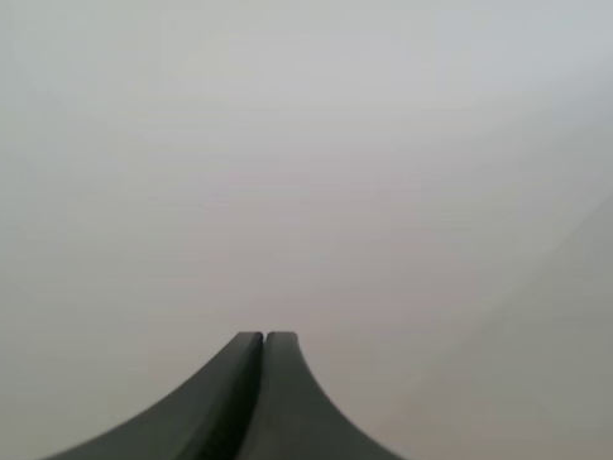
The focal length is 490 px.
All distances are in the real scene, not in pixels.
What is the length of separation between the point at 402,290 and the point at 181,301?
0.25 m

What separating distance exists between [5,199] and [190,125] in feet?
0.69

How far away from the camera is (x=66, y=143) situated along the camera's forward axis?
53.0cm

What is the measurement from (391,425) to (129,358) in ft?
1.00

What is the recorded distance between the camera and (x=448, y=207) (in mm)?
566

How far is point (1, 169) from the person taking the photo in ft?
1.72

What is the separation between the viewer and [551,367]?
0.58 metres

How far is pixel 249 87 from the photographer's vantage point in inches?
21.44

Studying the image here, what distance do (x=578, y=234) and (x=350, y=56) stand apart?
345mm

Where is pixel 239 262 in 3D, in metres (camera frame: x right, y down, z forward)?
(-0.074, 0.036, 0.547)

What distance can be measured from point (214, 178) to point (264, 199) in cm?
6.0

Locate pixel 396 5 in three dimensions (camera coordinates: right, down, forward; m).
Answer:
(0.103, -0.257, 0.557)

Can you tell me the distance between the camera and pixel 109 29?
530 millimetres

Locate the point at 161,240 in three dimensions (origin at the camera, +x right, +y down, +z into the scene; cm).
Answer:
(-15.9, 1.2, 54.0)

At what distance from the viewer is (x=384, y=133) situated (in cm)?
55.8

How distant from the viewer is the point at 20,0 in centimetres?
52.3

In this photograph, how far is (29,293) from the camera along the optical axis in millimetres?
527

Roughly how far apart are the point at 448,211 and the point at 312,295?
184 millimetres
